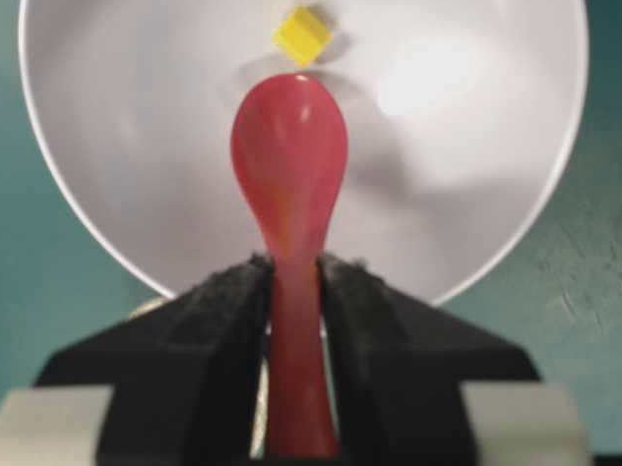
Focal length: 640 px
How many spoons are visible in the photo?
One.
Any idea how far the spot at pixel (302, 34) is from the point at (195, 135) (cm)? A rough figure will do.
5cm.
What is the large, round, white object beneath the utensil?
A bowl.
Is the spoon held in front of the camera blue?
No, it is red.
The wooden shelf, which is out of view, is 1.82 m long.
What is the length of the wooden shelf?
The wooden shelf is 1.82 m long.
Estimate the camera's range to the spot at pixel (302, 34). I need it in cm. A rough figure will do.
22cm.
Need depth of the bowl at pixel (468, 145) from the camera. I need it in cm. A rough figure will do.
22cm.
